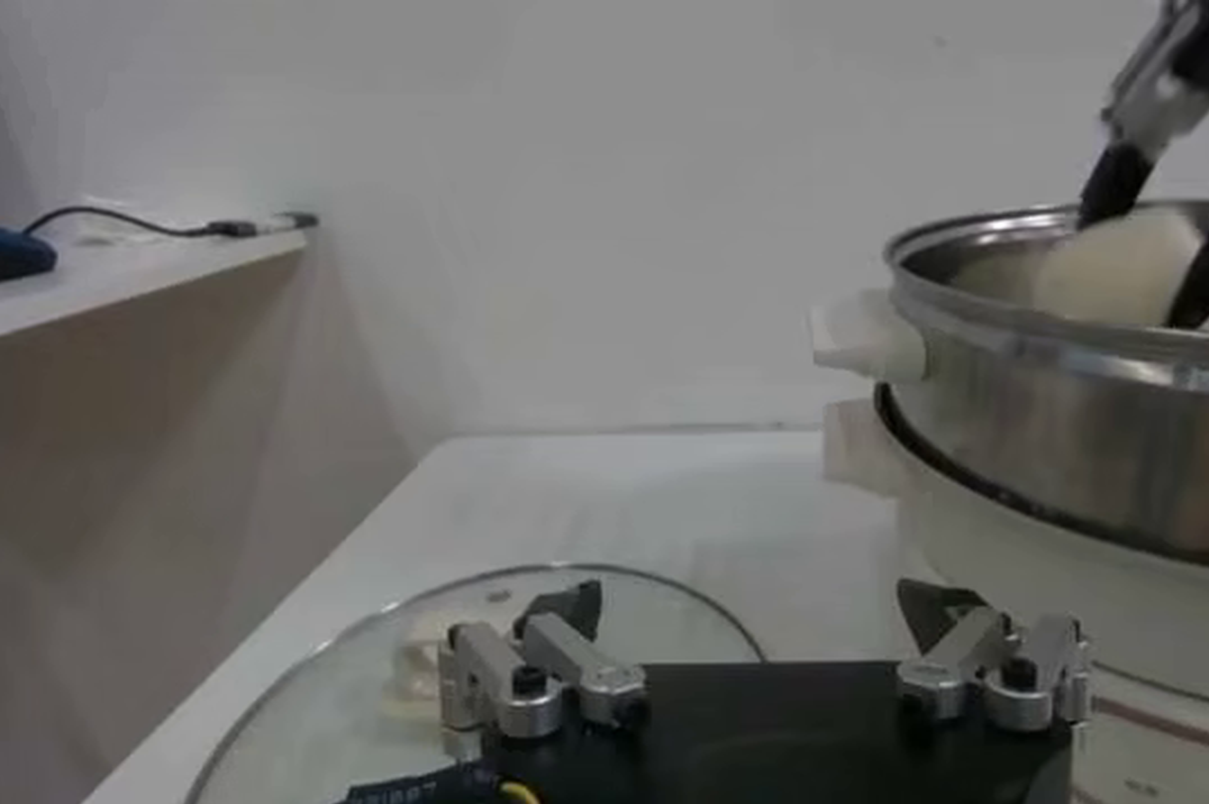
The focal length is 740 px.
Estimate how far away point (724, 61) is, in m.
0.590
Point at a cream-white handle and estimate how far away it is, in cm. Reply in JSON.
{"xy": [868, 342], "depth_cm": 30.5}
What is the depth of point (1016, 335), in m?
0.247
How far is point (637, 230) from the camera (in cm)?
65.0
